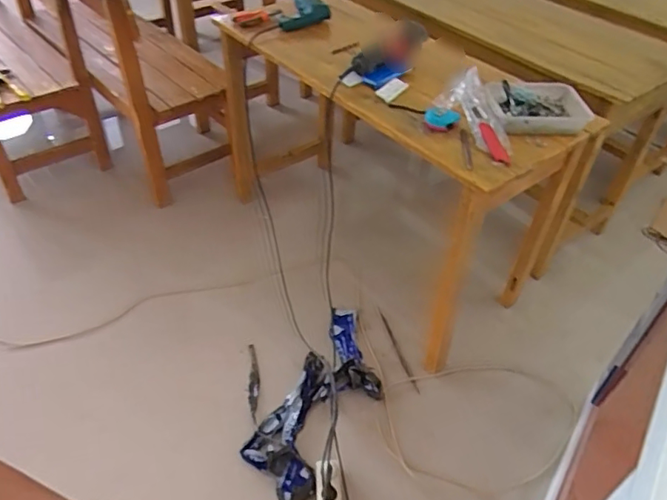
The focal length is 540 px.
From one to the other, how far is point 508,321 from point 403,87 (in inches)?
34.83

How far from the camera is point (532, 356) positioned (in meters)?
1.773

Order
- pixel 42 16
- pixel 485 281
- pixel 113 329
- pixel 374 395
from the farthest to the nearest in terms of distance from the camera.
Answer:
pixel 42 16
pixel 485 281
pixel 113 329
pixel 374 395

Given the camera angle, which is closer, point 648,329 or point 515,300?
point 648,329

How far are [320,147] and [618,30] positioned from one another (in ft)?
3.758

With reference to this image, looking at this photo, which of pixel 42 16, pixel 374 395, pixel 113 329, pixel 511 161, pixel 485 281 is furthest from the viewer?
pixel 42 16

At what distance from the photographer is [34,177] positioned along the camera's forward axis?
2092 millimetres

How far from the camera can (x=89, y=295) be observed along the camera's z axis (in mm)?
1795

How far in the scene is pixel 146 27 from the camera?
2.232 meters

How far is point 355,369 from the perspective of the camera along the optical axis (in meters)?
1.518

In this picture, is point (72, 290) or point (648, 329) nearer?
point (648, 329)

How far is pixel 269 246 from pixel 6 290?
85.5 cm

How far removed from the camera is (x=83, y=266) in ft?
6.270

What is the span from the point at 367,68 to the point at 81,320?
1147 mm

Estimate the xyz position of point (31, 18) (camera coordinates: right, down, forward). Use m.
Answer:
(-1.217, -0.932, 2.183)

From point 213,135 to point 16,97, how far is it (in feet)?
2.733

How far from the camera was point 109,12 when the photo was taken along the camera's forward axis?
1535mm

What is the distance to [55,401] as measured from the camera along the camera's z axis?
149.9 cm

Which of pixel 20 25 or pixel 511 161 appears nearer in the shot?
pixel 511 161

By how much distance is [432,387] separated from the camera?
1566mm

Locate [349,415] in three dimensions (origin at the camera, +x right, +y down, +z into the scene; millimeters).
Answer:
(42, 443, 1460)

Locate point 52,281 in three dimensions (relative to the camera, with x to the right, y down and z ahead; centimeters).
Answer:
(-93.3, 10.5, 182.4)

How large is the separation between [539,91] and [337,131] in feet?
3.815
